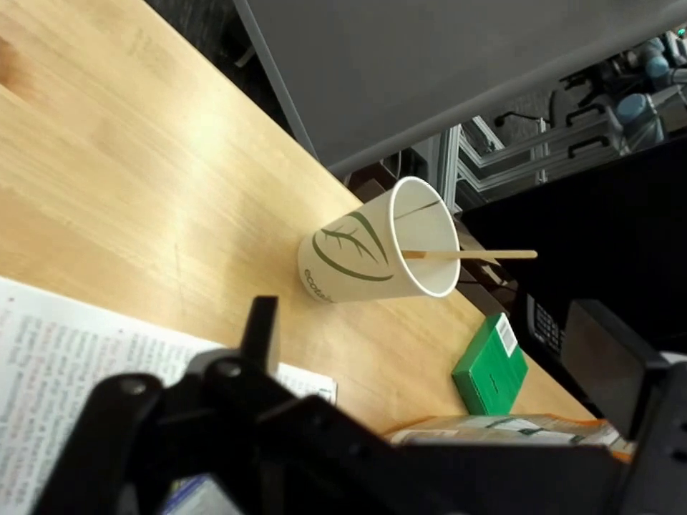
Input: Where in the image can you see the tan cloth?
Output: I can't see the tan cloth here.
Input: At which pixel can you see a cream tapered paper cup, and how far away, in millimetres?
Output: (347, 254), 381 millimeters
